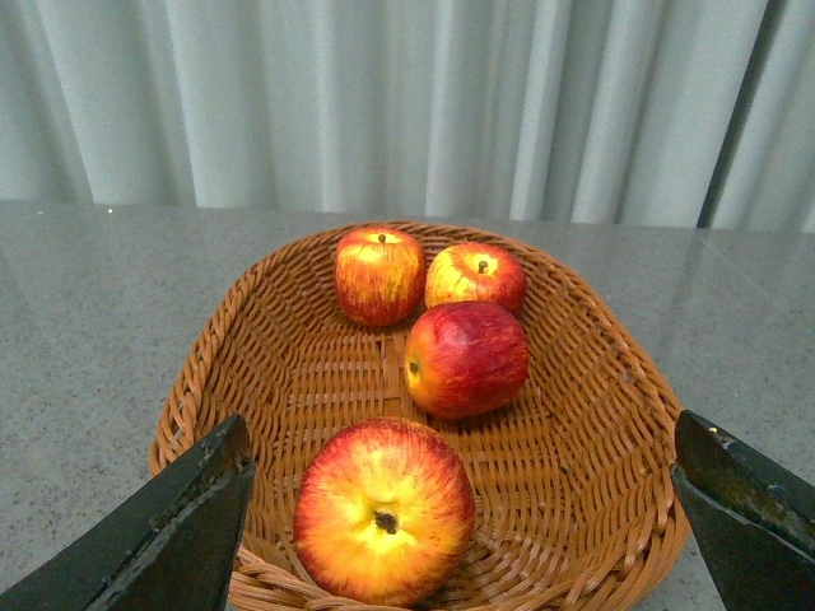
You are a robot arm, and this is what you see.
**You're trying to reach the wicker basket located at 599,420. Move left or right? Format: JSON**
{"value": "right"}

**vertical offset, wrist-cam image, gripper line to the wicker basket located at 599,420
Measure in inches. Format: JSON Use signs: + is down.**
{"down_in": 4.6}

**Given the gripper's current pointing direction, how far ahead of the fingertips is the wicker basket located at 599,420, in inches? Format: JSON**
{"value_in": 5.0}

